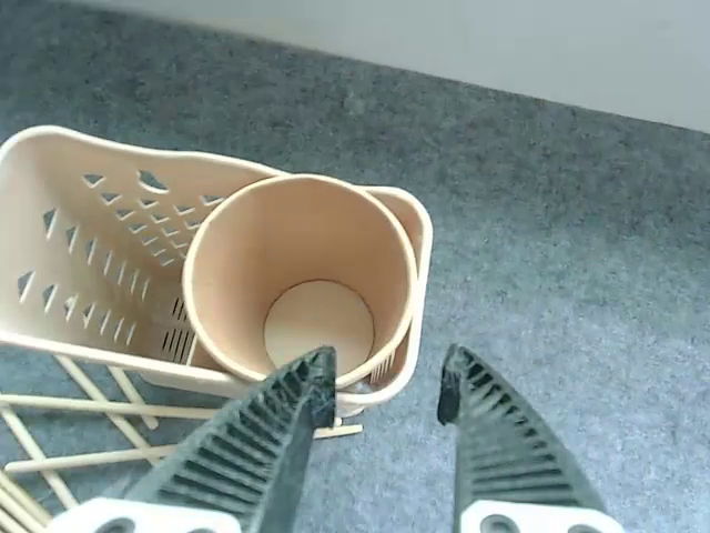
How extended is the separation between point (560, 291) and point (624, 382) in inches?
2.72

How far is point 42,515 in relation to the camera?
0.878ft

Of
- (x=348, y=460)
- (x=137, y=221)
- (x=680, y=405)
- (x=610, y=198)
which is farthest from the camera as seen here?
(x=610, y=198)

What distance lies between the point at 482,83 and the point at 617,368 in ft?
0.752

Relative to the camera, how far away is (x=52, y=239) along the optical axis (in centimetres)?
19.9

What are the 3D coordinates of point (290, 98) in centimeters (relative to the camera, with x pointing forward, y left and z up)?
(37.3, 5.8, 12.6)

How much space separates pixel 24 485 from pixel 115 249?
14.8cm

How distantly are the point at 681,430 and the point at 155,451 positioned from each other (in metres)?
0.318

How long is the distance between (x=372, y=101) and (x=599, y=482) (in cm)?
29.9

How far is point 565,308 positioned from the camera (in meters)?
0.336

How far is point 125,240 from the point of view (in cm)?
24.9

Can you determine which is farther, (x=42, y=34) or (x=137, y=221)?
(x=42, y=34)

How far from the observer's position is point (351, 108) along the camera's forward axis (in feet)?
1.230

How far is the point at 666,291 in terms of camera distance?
1.138 feet

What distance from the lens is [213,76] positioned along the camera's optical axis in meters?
0.375

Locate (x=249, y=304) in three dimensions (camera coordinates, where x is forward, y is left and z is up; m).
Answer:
(0.215, 0.051, -0.016)

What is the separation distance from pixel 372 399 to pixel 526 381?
195mm

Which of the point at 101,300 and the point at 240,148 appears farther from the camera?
the point at 240,148

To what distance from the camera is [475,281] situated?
13.27 inches

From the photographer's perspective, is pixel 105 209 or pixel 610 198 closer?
pixel 105 209

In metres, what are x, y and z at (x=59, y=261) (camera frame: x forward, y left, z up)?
(0.206, 0.126, 0.002)

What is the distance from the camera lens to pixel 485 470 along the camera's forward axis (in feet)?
0.286

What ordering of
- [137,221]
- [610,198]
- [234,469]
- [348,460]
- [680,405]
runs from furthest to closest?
[610,198] → [680,405] → [348,460] → [137,221] → [234,469]
